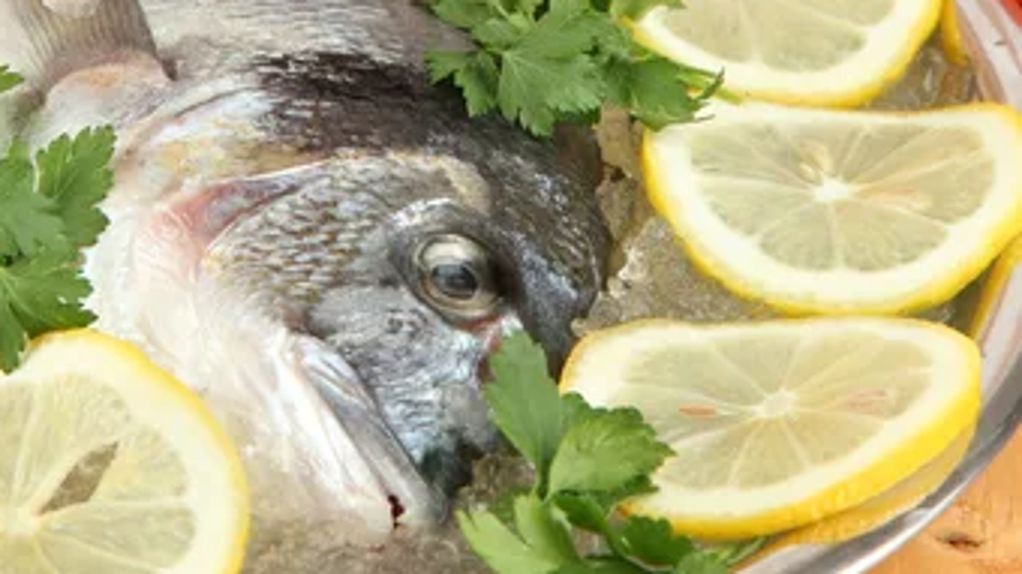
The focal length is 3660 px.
How long do you think the lemon slice at (783, 413) is?
a. 3.9 cm b. 5.9 cm
Answer: b
Depth of the lemon slice at (783, 413) from the viewer?
a. 25.9 cm b. 52.3 cm
Answer: b
What is the distance between the camera and the fresh herb bunch at (602, 560)?
a. 21.1 cm b. 77.8 cm c. 50.4 cm d. 32.6 cm
Answer: c
